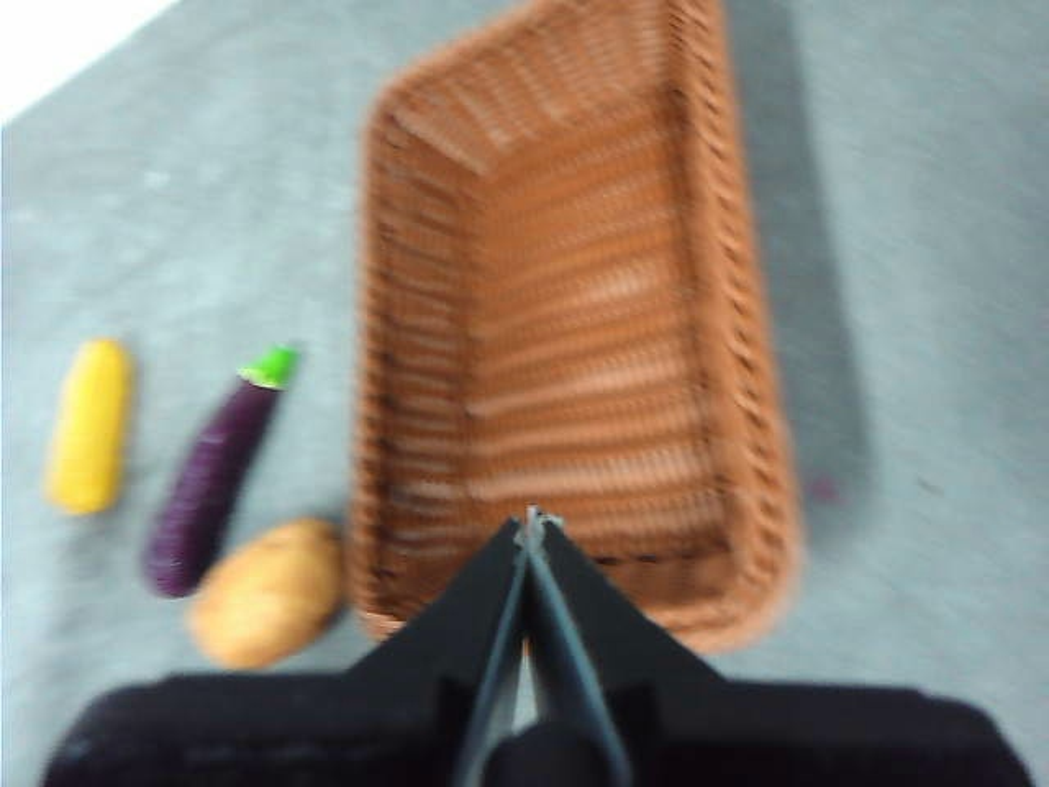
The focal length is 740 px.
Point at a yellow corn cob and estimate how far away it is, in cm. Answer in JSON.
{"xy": [95, 392], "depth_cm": 52.8}
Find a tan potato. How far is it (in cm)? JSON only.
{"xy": [271, 597], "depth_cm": 36.0}
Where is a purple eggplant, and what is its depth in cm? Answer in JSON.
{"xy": [184, 545], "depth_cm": 42.9}
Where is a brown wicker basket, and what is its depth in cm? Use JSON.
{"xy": [566, 345], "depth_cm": 34.7}
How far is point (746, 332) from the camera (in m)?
0.261
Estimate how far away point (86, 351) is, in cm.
54.0
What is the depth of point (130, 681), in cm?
46.9
